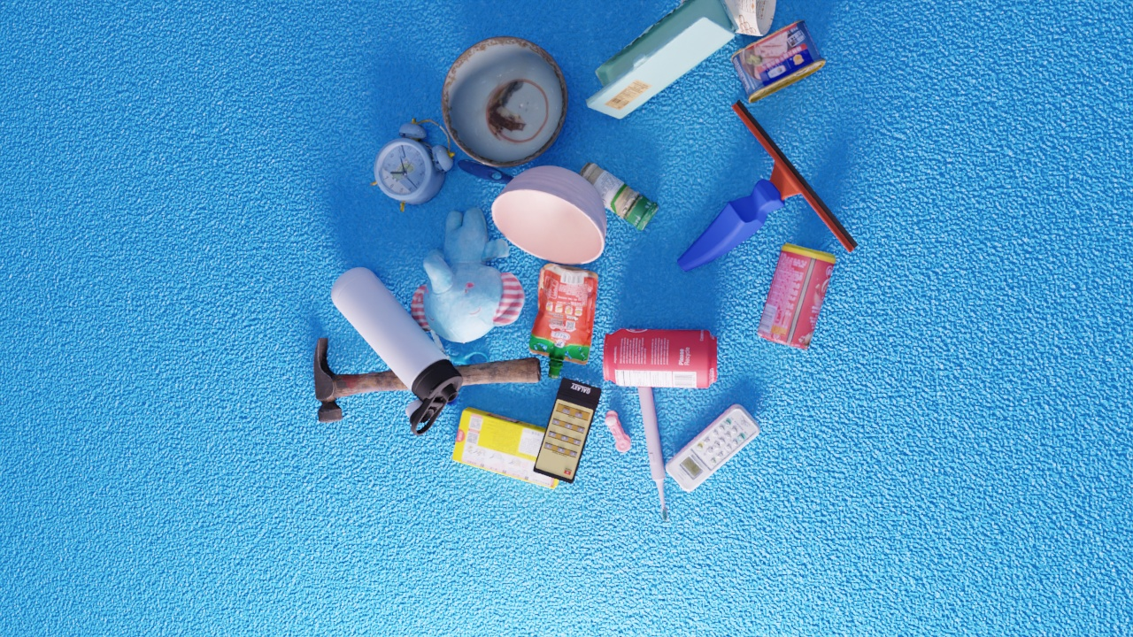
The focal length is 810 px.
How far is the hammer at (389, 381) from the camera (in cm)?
111.9
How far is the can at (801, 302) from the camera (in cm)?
101.3
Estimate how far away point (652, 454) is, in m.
1.080
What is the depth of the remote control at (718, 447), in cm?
107.3
